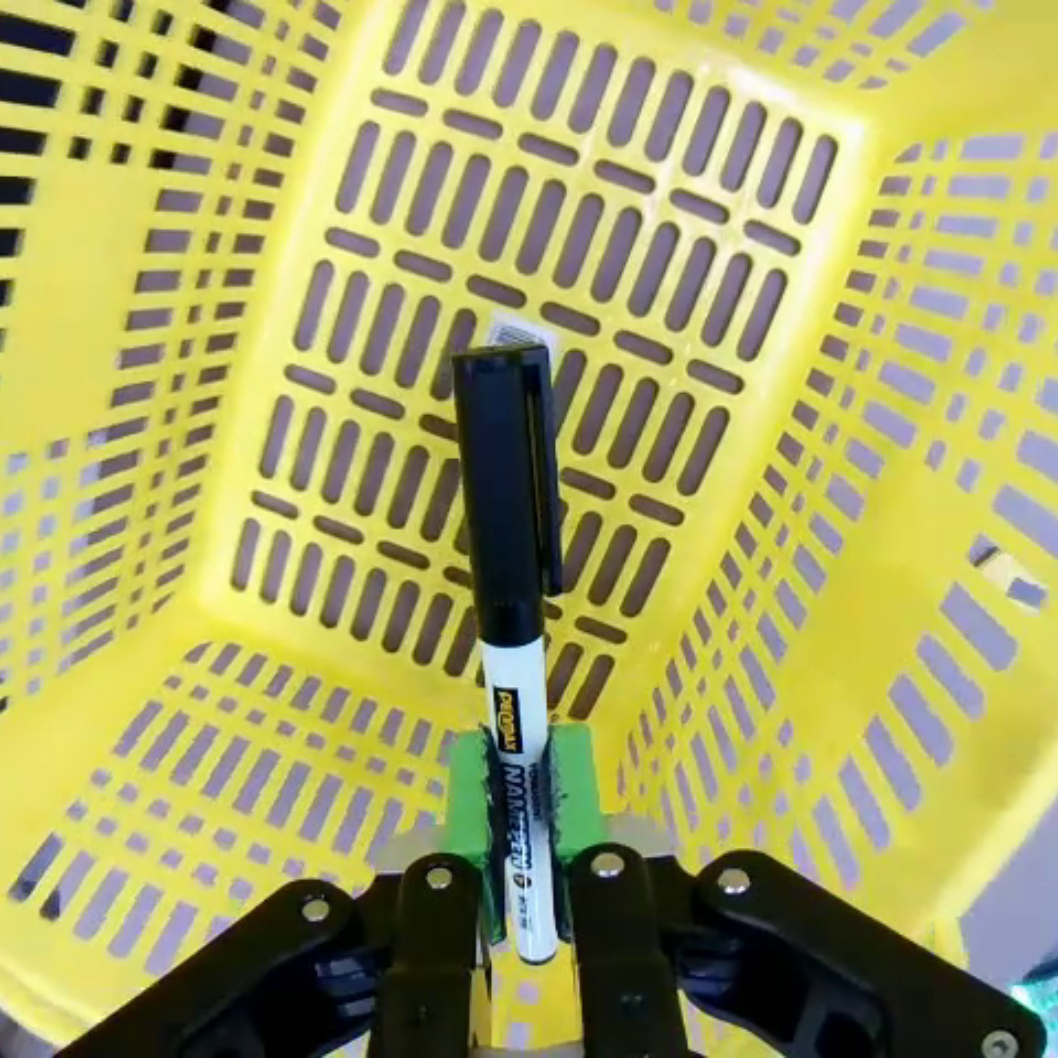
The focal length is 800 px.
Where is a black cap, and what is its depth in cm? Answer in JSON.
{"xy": [499, 384], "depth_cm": 11.6}
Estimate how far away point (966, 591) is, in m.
0.144
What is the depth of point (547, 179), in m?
0.254
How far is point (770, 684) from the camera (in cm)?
21.4
